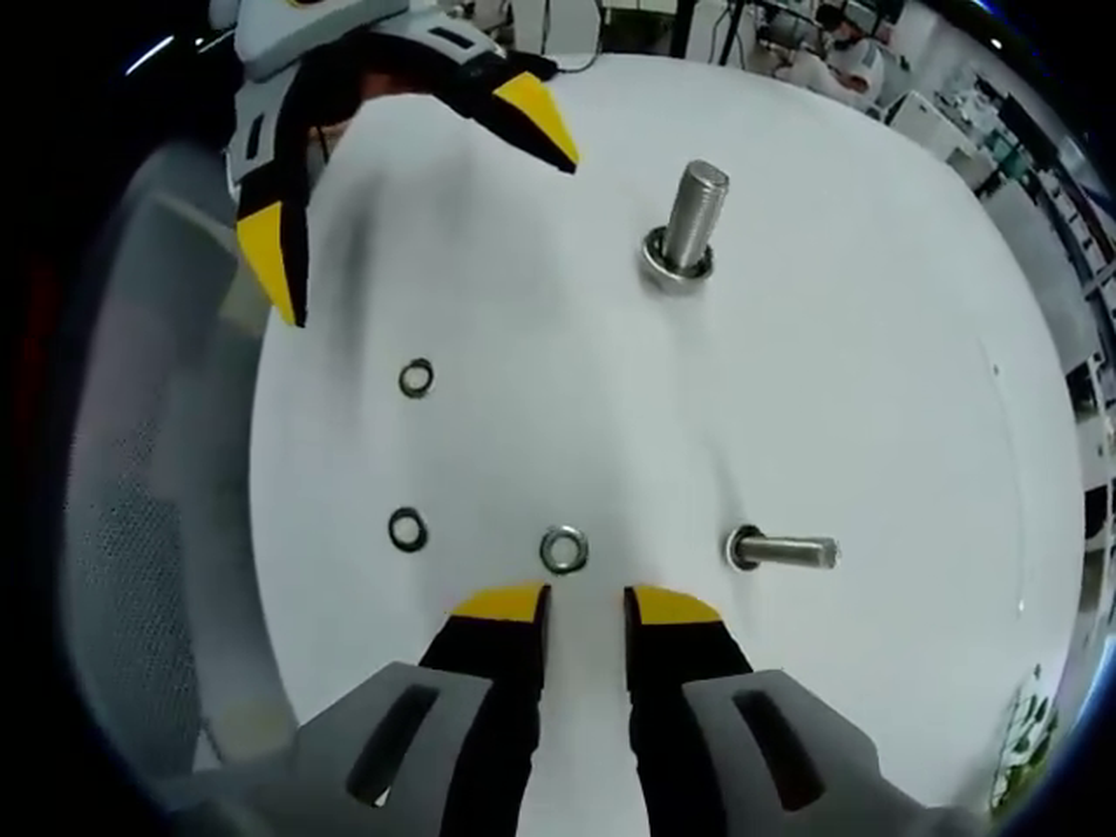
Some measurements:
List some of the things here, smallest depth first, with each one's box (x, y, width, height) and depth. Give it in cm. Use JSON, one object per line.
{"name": "silver metal bolt", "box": [725, 525, 114, 45], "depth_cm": 12.4}
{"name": "metal washer ring", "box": [539, 525, 50, 50], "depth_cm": 13.9}
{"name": "silver metal bolt", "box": [642, 160, 87, 133], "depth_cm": 14.9}
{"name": "silver metal nut", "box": [642, 227, 71, 68], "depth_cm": 15.6}

